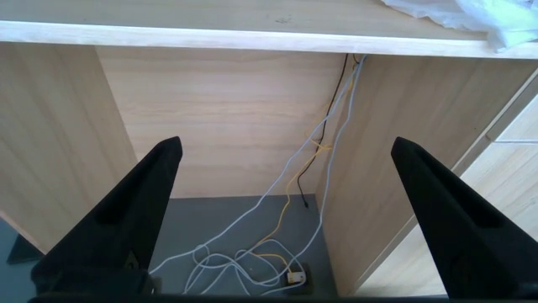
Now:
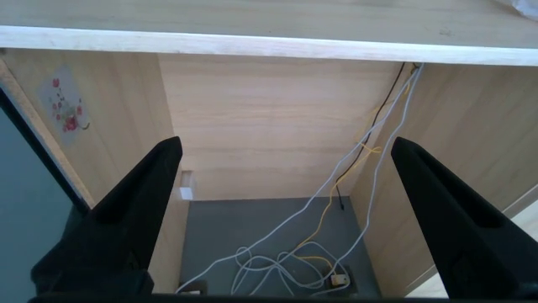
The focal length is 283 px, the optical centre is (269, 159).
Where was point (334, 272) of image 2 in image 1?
[289, 269]
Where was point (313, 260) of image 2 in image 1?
[270, 258]
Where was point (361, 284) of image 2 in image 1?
[318, 282]
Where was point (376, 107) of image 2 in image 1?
[326, 103]
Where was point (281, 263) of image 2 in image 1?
[237, 261]
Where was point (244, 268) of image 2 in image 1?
[200, 265]
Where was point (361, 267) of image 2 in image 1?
[320, 265]
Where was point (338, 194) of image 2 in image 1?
[300, 192]
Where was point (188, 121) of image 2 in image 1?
[137, 117]
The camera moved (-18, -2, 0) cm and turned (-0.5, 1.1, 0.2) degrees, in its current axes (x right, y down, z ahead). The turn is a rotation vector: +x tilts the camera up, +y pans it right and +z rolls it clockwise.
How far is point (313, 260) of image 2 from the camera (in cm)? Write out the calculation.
Same point in image 1: (270, 258)
Lens distortion: small
With the camera's turn undone = (270, 258) rotated by (0.5, -1.1, -0.2) degrees = (265, 255)
Disparity in x = 265 - 313 = -48 px
Pixels from centre = 265 - 269 = -4 px
Depth = (focal length * move right - pixels from centre * move ahead) / disparity = (283 * (-18) - (-4) * 0) / (-48) = (-5094 - 0) / (-48) = -5094 / (-48) = 106.1 cm
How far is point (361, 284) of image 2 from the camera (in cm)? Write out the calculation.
Same point in image 1: (318, 282)
Lens distortion: small
With the camera's turn undone = (318, 282) rotated by (0.5, -1.1, -0.2) degrees = (313, 279)
Disparity in x = 313 - 361 = -48 px
Pixels from centre = 313 - 269 = 44 px
Depth = (focal length * move right - pixels from centre * move ahead) / disparity = (283 * (-18) - 44 * 0) / (-48) = (-5094 - 0) / (-48) = -5094 / (-48) = 106.1 cm
